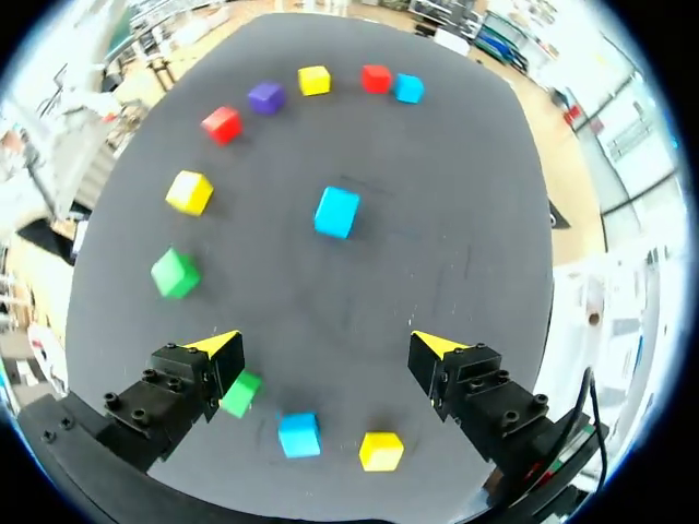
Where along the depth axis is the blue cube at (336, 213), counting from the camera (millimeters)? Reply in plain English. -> The distance from the camera to the blue cube at (336, 213) is 185 mm.
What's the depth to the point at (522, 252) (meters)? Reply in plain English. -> Relative to the camera, the point at (522, 252) sits at a depth of 0.227 m.
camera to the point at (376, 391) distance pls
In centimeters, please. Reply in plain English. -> The point at (376, 391) lies at roughly 18.3 cm from the camera.
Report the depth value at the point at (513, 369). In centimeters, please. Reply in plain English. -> The point at (513, 369) lies at roughly 19.4 cm from the camera.
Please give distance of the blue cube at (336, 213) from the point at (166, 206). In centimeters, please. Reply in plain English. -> Between the blue cube at (336, 213) and the point at (166, 206), the distance is 19.0 cm.
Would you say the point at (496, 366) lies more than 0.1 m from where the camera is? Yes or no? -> no
